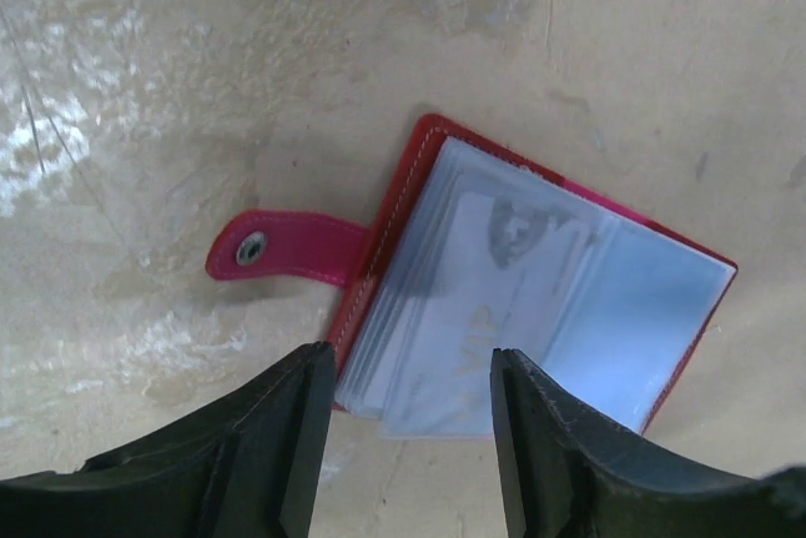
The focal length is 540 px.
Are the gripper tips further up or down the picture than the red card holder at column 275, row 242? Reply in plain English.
In the picture, the gripper tips appear further down.
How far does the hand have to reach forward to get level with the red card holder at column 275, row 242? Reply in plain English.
The gripper's remaining advance to be level with the red card holder at column 275, row 242 is 2.1cm.
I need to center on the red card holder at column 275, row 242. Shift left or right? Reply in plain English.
In the photo, the red card holder at column 275, row 242 is found to the left of the gripper.
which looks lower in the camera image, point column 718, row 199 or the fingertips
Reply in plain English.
The fingertips are lower in the camera image.
